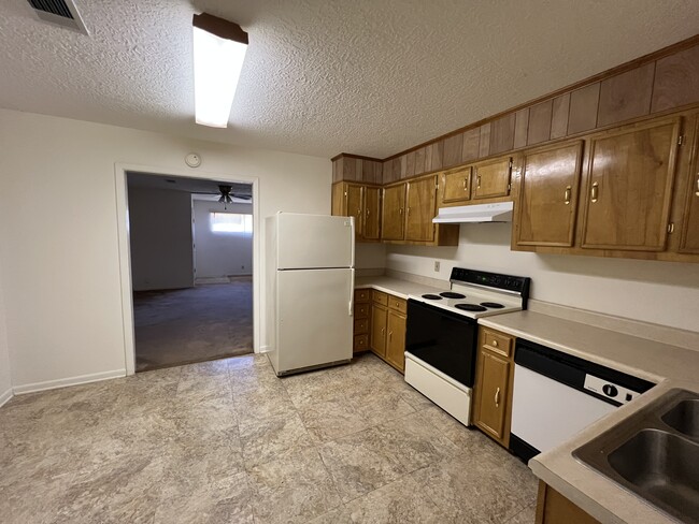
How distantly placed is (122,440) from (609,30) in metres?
3.69

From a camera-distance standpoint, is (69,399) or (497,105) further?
(69,399)

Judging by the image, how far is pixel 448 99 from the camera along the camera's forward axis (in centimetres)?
200

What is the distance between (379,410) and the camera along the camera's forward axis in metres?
2.40

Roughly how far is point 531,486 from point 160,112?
3.73m

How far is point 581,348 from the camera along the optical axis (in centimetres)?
152

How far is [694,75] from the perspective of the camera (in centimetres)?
135

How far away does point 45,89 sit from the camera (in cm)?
199

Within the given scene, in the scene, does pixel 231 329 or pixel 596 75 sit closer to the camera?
pixel 596 75

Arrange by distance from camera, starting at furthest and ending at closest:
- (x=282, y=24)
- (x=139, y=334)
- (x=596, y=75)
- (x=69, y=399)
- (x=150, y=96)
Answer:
(x=139, y=334) → (x=69, y=399) → (x=150, y=96) → (x=596, y=75) → (x=282, y=24)

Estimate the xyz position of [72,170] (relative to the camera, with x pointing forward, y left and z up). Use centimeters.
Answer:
(257, 250, 83)

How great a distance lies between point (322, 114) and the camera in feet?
7.55

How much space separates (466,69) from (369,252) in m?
2.61

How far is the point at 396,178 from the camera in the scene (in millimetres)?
3428

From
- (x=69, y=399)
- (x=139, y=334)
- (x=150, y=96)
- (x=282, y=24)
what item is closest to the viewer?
(x=282, y=24)

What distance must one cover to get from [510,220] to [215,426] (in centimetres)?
273

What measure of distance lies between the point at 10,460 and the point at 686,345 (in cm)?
408

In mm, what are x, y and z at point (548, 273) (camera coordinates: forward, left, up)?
(2197, -1538, -87)

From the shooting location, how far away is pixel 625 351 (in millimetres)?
1504

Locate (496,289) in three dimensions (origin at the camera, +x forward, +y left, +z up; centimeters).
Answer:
(254, -131, -24)

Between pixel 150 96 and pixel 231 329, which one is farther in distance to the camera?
pixel 231 329

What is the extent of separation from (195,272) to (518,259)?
8352 mm

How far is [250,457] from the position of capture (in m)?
1.87
